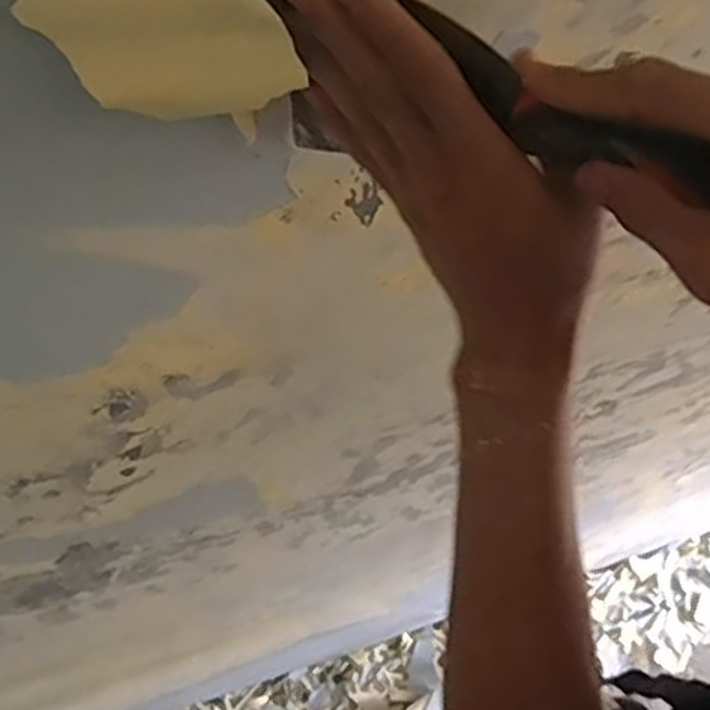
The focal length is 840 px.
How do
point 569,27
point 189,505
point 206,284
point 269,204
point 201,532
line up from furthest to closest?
point 201,532 > point 189,505 > point 206,284 > point 269,204 > point 569,27

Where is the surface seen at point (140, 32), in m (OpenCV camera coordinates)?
(-0.070, -0.105, 0.270)

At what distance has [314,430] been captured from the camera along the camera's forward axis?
0.69 m

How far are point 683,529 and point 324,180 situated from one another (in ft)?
7.65

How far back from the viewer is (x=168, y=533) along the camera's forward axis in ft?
2.78

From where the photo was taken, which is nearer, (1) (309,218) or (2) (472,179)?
(2) (472,179)

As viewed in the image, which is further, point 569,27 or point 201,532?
point 201,532

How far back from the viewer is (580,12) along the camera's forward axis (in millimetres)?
339

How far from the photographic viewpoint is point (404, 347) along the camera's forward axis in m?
0.59

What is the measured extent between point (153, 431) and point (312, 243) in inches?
8.79

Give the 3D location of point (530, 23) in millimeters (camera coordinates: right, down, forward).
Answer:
(72, -137, 336)

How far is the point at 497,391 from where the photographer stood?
35.3cm

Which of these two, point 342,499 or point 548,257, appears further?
point 342,499

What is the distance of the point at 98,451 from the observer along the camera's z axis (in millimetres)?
602

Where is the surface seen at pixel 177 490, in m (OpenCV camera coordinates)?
(-0.151, 0.115, 0.738)

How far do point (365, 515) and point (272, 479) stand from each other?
10.07 inches

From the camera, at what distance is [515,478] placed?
35.4 centimetres

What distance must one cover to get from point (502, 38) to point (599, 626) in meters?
2.28

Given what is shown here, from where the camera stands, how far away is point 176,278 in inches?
16.97

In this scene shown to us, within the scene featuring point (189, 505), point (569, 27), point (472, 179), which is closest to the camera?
point (472, 179)

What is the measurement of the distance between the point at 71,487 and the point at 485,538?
1.285 feet

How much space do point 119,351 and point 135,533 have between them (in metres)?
0.38

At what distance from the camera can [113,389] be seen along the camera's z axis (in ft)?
1.71
